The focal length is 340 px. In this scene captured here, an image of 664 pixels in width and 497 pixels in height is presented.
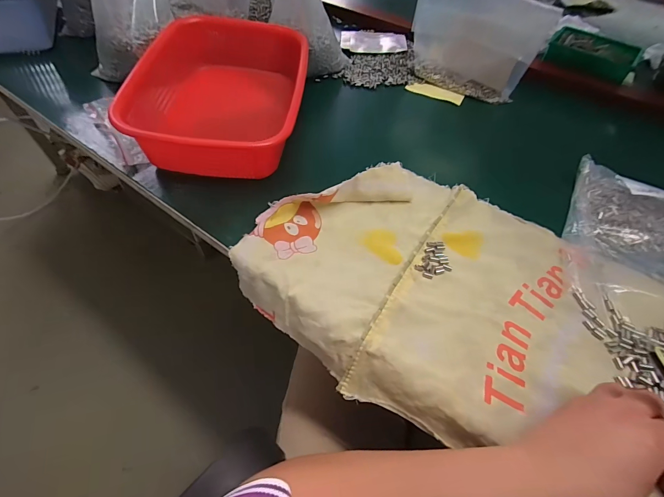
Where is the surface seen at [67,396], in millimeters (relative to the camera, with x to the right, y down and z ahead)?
(-746, 417, 953)

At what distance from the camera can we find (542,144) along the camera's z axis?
80.2cm

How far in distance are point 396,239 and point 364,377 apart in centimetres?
15.4

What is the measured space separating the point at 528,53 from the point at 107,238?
4.034 ft

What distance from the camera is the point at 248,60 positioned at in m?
0.541

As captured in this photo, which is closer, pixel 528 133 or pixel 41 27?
pixel 41 27

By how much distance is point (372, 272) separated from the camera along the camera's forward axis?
1.170 ft

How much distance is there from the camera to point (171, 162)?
41.4 centimetres

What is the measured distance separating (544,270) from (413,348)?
0.186 meters

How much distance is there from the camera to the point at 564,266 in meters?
0.366

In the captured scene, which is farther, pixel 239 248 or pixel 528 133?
pixel 528 133

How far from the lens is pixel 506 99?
23.06 inches

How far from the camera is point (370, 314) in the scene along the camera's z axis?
1.070 feet

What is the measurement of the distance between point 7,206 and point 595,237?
91.08 inches

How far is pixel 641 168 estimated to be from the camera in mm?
854

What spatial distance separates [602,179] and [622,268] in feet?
0.422

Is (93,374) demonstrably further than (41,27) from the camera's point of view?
Yes

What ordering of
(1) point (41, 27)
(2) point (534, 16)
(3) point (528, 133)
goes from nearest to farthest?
(2) point (534, 16), (1) point (41, 27), (3) point (528, 133)

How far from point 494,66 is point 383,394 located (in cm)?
53.9

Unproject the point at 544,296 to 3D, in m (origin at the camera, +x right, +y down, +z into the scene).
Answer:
(0.222, 0.050, 0.353)

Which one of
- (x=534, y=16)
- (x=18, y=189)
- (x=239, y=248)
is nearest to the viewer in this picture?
(x=239, y=248)

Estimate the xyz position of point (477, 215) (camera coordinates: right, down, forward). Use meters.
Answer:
(0.180, -0.041, 0.419)

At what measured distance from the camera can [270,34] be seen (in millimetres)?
517
